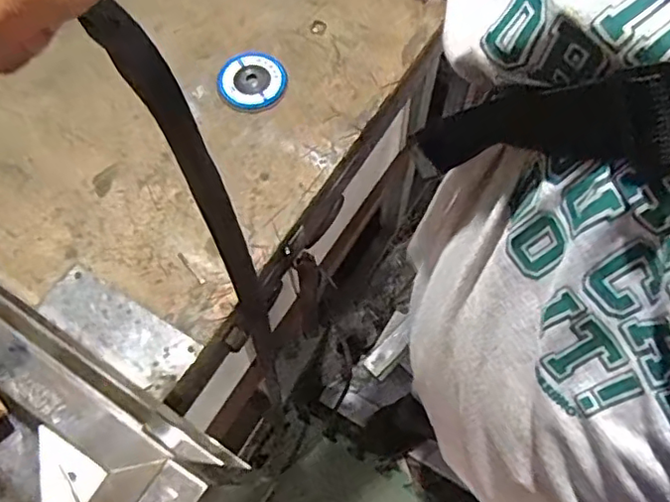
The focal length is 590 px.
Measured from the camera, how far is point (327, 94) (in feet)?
2.653

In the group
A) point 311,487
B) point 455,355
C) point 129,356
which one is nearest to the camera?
point 455,355

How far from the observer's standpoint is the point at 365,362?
1.434m

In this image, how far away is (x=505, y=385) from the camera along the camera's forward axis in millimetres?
316

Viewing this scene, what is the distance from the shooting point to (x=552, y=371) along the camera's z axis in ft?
0.898

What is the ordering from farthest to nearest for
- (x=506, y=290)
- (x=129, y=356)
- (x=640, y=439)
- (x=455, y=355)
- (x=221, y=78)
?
1. (x=221, y=78)
2. (x=129, y=356)
3. (x=455, y=355)
4. (x=506, y=290)
5. (x=640, y=439)

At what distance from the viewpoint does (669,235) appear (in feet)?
0.707

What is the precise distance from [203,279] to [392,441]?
840mm

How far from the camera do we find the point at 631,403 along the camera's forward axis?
25.4cm

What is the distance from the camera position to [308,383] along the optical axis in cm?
142.0

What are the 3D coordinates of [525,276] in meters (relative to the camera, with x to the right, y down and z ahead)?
(0.094, 0.013, 0.287)

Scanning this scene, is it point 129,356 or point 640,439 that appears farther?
point 129,356

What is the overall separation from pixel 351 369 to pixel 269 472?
0.299 metres

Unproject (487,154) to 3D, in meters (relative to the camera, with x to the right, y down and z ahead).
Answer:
(0.085, -0.054, 0.326)

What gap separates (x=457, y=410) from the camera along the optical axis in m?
0.364

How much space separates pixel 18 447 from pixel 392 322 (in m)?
0.982

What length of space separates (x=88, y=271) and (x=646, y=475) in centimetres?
63.5

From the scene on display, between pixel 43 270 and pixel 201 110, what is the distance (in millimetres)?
282

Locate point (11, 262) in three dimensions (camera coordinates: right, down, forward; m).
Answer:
(-0.382, 0.013, 0.719)

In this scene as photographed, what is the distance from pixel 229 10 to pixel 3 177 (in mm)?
376

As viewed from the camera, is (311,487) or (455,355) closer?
(455,355)

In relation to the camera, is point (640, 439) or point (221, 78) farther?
point (221, 78)

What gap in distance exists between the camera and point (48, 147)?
30.36 inches
